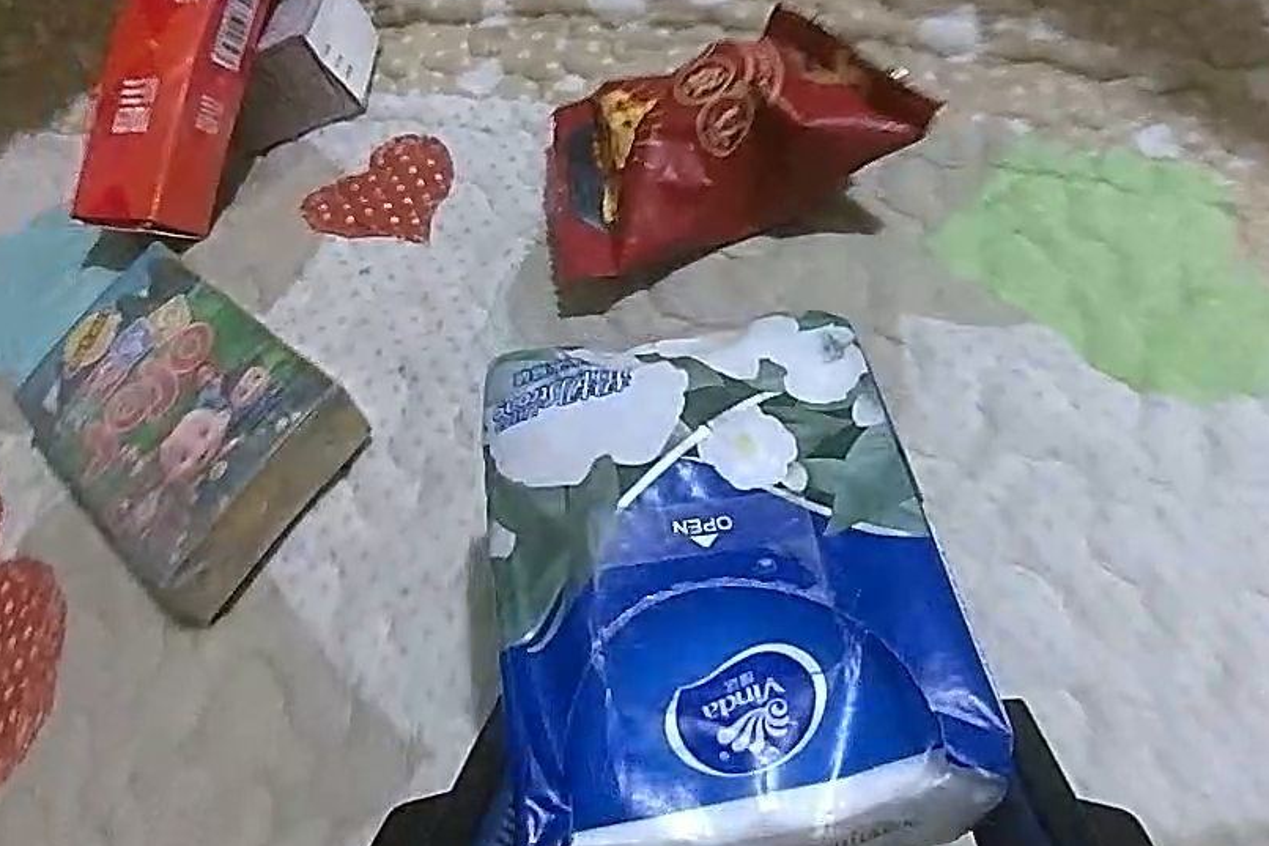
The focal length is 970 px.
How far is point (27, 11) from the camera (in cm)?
28.0
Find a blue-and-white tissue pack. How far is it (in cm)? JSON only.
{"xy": [726, 591], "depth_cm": 10.2}
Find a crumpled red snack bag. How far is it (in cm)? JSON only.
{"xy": [726, 134], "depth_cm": 19.6}
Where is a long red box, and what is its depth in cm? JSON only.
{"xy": [197, 14], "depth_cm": 20.7}
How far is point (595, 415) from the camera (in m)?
0.115
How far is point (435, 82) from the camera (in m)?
0.261
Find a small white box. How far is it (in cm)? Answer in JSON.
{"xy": [317, 54], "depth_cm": 23.5}
